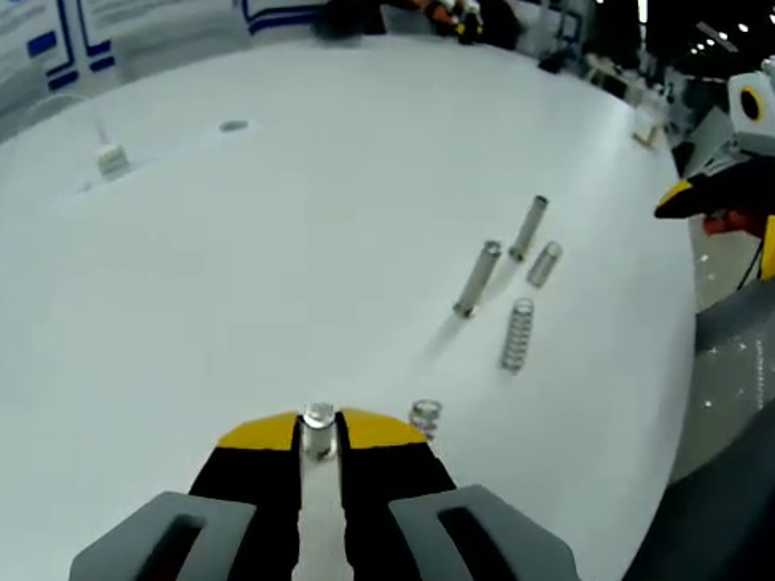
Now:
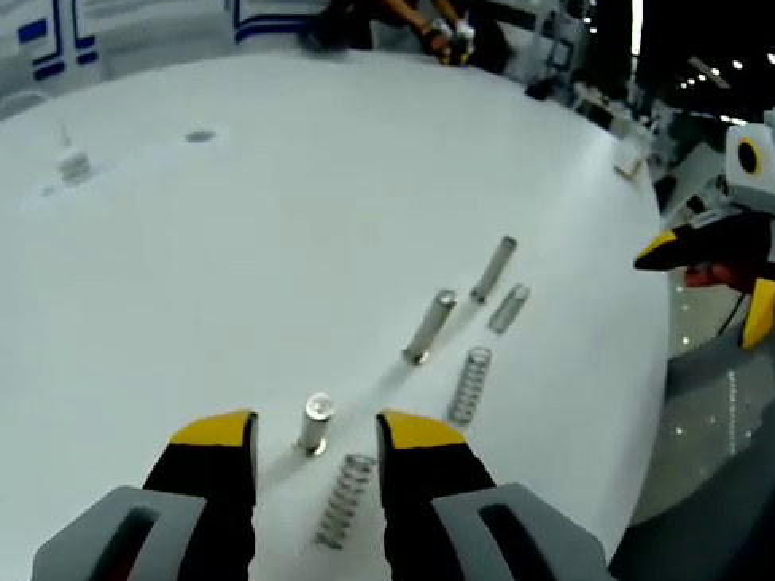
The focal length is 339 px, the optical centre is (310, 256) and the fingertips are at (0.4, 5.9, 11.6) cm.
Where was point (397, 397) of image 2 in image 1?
[450, 349]
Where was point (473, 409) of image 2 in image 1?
[523, 355]
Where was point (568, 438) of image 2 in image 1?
[608, 385]
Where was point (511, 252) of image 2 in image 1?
[543, 210]
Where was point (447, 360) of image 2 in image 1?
[495, 312]
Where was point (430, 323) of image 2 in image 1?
[478, 276]
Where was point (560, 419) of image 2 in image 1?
[600, 366]
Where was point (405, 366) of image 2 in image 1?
[456, 320]
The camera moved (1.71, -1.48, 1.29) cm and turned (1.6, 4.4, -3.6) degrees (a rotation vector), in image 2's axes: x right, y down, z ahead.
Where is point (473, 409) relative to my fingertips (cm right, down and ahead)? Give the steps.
In image 1: (523, 355)
Lens distortion: too large to triangulate
Depth by eye ≈ 16.7 cm
Right of the camera ≈ 9.5 cm
Down from the camera ≈ 9.0 cm
From the fingertips = (right, down, depth) - fingertips = (9.5, 9.0, 16.7) - (0.4, 5.9, 11.6) = (9.1, 3.1, 5.1) cm
Would closing now pinch that exact spot? no
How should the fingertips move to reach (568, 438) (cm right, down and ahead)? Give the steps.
In image 1: (608, 385)
Lens distortion: too large to triangulate
Depth by eye ≈ 15.1 cm
Right of the camera ≈ 17.2 cm
Down from the camera ≈ 12.1 cm
From the fingertips = (right, down, depth) - fingertips = (17.2, 12.1, 15.1) - (0.4, 5.9, 11.6) = (16.8, 6.2, 3.5) cm
Would closing now pinch that exact spot? no
